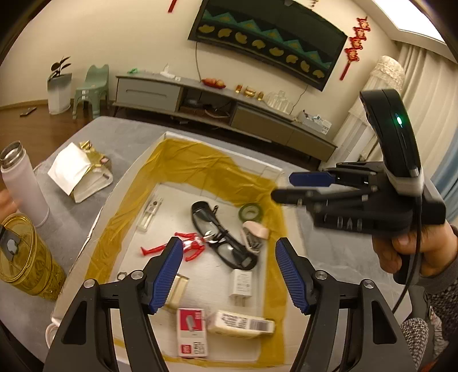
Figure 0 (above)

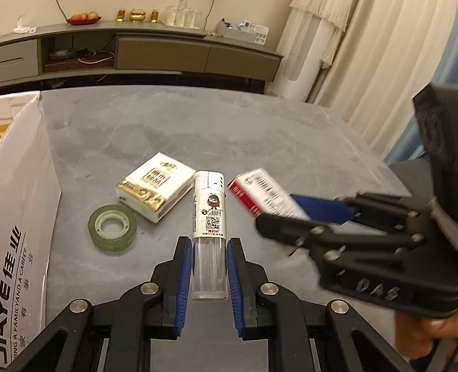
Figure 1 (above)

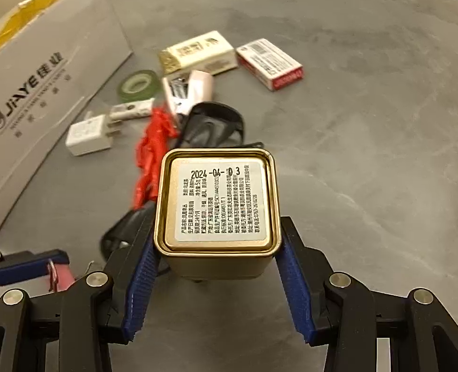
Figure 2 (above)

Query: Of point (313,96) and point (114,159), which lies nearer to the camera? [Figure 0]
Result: Point (114,159)
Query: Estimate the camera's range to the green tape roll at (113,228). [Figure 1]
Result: 20.3 cm
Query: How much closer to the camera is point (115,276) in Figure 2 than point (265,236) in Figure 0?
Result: 19.6 cm
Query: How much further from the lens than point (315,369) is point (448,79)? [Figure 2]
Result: 9.0 cm
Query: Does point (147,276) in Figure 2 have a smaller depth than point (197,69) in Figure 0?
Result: Yes
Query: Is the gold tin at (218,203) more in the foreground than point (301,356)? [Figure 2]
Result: Yes
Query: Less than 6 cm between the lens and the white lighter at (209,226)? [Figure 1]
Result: No
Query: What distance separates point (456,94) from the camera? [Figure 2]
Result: 22.2 cm
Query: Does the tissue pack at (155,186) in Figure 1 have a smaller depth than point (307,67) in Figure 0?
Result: Yes
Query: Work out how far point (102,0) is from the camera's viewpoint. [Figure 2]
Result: 26.9 cm
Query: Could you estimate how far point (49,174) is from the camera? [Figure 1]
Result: 16.0 cm
